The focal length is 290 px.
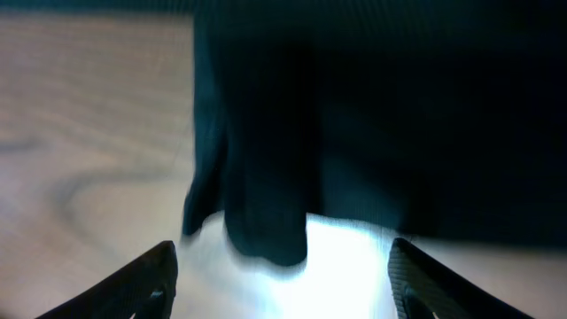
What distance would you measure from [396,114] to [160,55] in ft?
0.303

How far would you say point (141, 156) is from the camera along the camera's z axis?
13.6 centimetres

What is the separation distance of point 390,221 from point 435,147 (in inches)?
1.21

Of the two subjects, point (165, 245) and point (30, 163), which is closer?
point (165, 245)

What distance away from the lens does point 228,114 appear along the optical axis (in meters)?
0.104

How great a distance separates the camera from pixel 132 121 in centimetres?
13.1

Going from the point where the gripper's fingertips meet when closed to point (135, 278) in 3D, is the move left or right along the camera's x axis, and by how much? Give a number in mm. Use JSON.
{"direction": "left", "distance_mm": 36}

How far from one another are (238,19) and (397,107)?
6.0 cm

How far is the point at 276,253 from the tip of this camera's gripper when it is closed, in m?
0.028

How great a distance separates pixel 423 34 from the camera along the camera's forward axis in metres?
0.082

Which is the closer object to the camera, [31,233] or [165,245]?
[165,245]

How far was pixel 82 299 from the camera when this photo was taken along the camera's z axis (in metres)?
0.061

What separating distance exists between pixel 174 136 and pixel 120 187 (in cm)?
5.0

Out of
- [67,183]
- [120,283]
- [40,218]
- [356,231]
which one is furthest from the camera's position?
[40,218]

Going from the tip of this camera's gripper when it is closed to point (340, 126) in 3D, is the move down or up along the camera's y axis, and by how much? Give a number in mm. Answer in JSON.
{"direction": "up", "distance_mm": 46}

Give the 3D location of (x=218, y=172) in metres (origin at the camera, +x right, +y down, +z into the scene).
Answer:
(-0.026, 0.006, 0.118)

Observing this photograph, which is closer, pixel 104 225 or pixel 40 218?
pixel 104 225

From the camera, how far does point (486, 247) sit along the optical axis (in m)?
0.095

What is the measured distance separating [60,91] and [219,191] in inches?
3.85

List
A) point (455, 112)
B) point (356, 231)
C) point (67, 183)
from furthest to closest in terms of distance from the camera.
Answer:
point (67, 183) → point (356, 231) → point (455, 112)

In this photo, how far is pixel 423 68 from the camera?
0.086 metres

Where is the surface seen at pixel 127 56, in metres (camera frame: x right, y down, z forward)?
(-0.065, -0.043, 0.121)

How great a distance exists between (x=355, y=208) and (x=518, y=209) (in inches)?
1.96

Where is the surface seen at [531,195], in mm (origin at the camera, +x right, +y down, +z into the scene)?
(76, 11, 87)

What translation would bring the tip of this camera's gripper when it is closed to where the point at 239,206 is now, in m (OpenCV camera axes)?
(-0.016, -0.016, 0.021)

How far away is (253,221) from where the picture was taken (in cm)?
11.7

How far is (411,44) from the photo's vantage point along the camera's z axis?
0.084 metres
